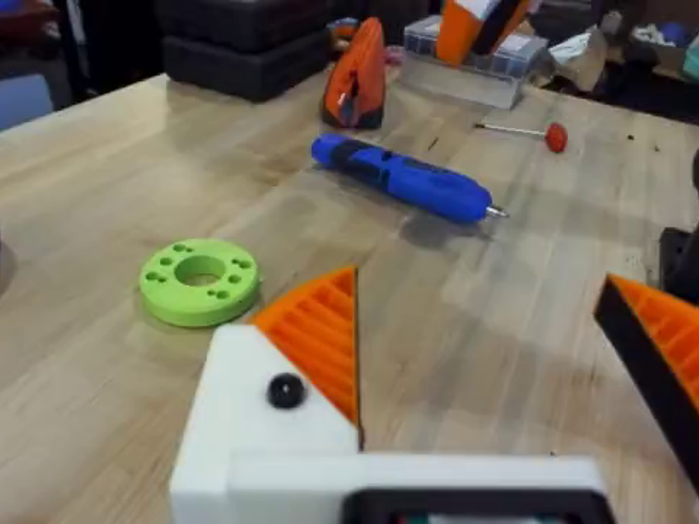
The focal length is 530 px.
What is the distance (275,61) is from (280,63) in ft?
0.05

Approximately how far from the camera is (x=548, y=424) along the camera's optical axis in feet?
1.14

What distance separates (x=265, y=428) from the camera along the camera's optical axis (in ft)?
0.40

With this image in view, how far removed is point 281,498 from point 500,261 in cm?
42.3

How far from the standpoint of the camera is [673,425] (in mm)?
156

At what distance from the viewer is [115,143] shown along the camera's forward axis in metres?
0.60

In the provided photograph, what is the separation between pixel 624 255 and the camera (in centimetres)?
52.0

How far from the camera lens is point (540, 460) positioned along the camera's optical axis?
0.10 meters

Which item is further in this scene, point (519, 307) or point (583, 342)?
point (519, 307)

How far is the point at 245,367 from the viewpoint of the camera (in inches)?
5.47

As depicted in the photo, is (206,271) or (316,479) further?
(206,271)

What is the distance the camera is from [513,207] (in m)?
0.57

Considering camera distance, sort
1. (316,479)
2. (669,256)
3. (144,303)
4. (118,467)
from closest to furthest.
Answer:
1. (316,479)
2. (118,467)
3. (144,303)
4. (669,256)

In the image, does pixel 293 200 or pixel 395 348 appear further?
pixel 293 200

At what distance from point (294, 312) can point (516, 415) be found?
242 mm

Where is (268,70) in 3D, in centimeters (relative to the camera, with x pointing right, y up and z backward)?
(-10.9, 25.8, -71.9)

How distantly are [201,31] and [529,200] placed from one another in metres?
0.48

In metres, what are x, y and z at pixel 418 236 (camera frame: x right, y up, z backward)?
(0.067, 0.025, -0.513)

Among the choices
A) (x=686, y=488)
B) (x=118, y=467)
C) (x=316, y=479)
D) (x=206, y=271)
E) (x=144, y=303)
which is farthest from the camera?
(x=206, y=271)

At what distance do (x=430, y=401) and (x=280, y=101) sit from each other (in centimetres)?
53.5

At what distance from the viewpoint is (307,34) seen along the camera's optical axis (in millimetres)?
799

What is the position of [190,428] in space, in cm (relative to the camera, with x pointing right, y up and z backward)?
(-3.7, -3.8, -12.2)

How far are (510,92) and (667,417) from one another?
715 millimetres
